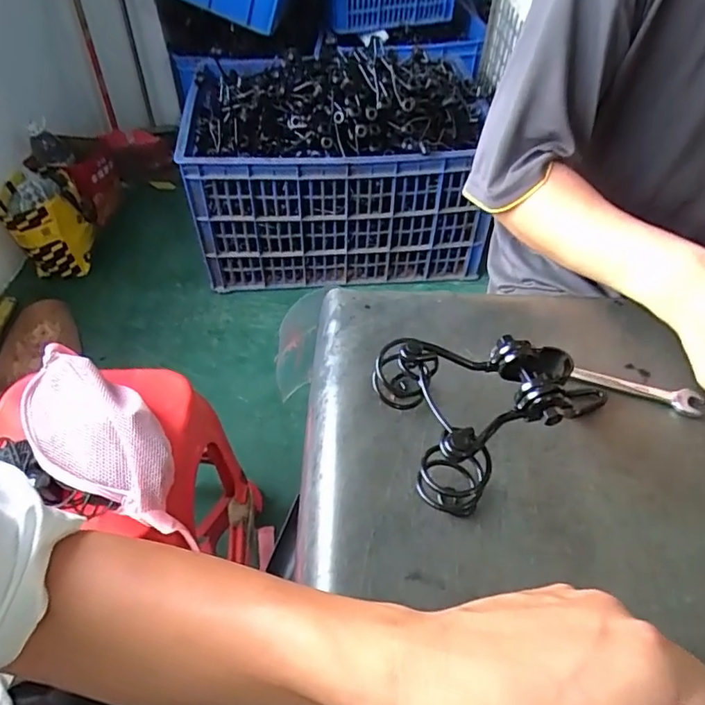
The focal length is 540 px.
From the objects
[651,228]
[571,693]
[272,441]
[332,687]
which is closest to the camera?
[571,693]

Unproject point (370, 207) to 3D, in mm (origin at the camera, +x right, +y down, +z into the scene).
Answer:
(47, -369, 1380)

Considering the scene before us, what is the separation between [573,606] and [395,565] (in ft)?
0.443

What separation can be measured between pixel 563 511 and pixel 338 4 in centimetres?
200.4

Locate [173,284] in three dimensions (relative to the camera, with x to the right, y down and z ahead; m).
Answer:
(-0.534, -0.201, 1.617)

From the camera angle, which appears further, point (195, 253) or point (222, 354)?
point (195, 253)

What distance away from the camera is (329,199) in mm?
1343

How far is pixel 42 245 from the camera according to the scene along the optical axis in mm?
1479

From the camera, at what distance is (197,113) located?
1.472m

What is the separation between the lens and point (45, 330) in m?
1.418

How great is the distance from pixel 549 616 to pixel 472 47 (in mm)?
1859

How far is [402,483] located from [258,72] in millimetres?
1440

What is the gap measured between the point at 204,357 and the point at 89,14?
1.243 meters

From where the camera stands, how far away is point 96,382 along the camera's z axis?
0.717m

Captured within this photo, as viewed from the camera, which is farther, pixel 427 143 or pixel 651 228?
pixel 427 143

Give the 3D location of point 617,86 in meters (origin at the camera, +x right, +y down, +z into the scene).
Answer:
(0.243, -0.245, 0.499)

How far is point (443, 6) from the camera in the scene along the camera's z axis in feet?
5.927

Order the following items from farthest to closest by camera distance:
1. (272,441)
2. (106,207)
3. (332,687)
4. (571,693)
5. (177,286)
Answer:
(106,207)
(177,286)
(272,441)
(332,687)
(571,693)

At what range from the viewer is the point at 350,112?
1302 mm

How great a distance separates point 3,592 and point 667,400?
46.8 centimetres

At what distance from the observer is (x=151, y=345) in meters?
1.442

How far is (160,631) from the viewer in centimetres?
27.0

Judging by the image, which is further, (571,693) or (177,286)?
(177,286)
